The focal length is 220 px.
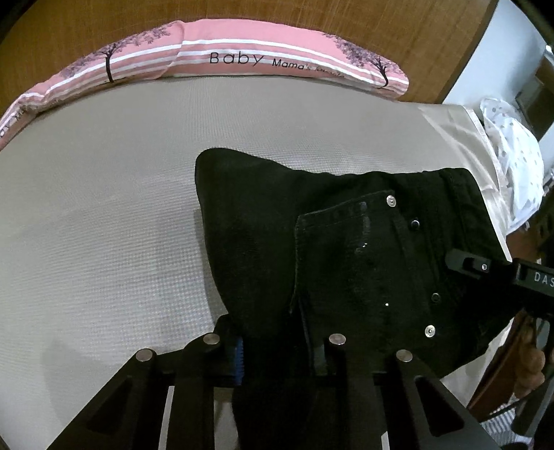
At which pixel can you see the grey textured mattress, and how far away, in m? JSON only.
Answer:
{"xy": [90, 228], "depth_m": 0.154}

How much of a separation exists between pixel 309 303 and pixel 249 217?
59 millimetres

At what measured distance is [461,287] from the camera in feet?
0.45

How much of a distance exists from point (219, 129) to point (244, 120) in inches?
1.56

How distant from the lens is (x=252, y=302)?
0.11m

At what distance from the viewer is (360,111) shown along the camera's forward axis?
1.207 ft

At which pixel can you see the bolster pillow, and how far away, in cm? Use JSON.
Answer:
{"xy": [236, 61], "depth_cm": 31.7}

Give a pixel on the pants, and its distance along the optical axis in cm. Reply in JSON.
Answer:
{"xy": [344, 246], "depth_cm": 13.7}

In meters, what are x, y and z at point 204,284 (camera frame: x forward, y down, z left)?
(0.157, 0.044, 0.055)

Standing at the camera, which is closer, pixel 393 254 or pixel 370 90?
pixel 393 254

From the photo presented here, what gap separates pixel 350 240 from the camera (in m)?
0.14

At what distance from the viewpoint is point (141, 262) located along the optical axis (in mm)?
153

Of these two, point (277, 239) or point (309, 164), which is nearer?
point (277, 239)

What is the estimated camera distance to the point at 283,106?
311mm

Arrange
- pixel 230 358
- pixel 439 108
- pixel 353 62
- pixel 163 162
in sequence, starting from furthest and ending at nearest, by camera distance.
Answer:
pixel 439 108, pixel 353 62, pixel 163 162, pixel 230 358

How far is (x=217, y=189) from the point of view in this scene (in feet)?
0.43

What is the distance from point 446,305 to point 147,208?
27.1 cm

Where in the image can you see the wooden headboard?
(272,9)

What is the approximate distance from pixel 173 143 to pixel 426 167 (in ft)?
1.31

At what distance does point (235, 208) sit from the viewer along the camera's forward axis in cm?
12.7

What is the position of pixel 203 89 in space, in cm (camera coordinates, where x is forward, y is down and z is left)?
(30.3, -22.2, 11.8)
